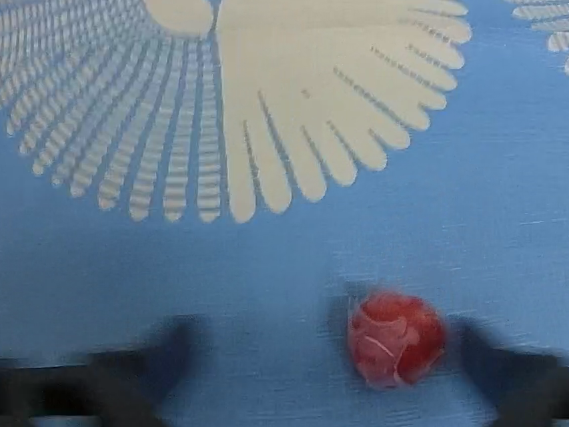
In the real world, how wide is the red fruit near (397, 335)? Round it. 3 centimeters
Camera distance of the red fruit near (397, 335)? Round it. 15 centimeters
